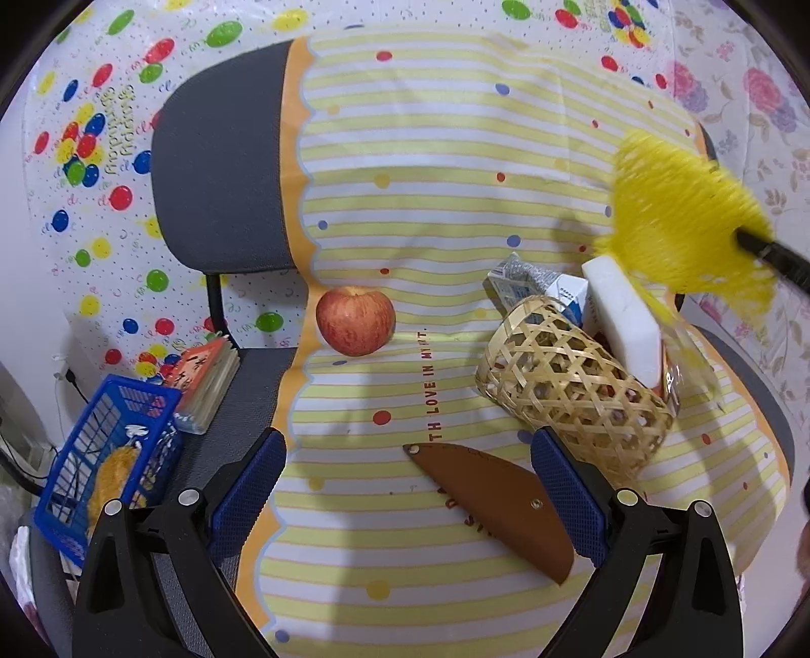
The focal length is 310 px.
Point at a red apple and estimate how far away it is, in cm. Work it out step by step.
Position in the image: (355, 318)
Edges: (316, 321), (395, 321)
Apparent size = 395 - 316 = 79 px
True size ≈ 8.2 cm
Distance = focal length · true size / apparent size = 310 · 8.2 / 79 = 32.2 cm
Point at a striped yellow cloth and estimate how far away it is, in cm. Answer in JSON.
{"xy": [434, 154], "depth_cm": 24.2}
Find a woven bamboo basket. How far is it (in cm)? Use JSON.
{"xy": [547, 371], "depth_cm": 18.4}
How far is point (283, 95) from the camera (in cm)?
21.5
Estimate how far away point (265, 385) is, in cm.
29.4
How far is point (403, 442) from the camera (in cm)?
24.1
